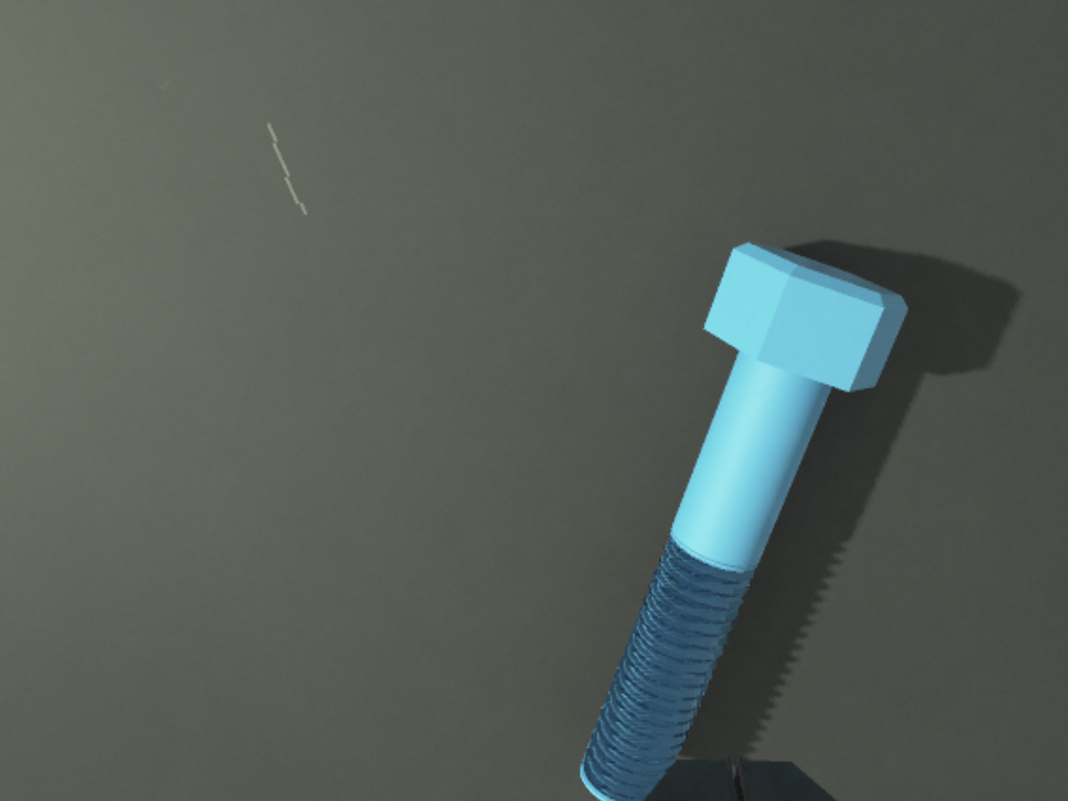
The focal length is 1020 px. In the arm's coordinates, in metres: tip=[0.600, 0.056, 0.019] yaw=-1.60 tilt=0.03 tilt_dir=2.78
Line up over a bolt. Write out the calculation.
Bolt: pixel (735, 494)
Spot straight below the gripper: (700, 572)
Gap right in the image ~ 0.006 m
Gap up in the image ~ 0.015 m
Image right, in the arm's axes = (cos(yaw), sin(yaw)) = (cos(-1.60), sin(-1.60)) = (-0.029, -1.000)
Image up, in the arm's axes = (-sin(yaw), cos(yaw)) = (1.000, -0.029)
Move = gap right * image right + gap up * image up = 0.006 * (-0.029, -1.000) + 0.015 * (1.000, -0.029) = (0.015, -0.006) m
New position = tip + move = (0.600, 0.056) + (0.015, -0.006) = (0.615, 0.050) m
Length of the move = sqrt(0.015**2 + (-0.006)**2) = 0.016 m
Lined up to begin with (within 0.02 m)? 0.016 < 0.02, so yes
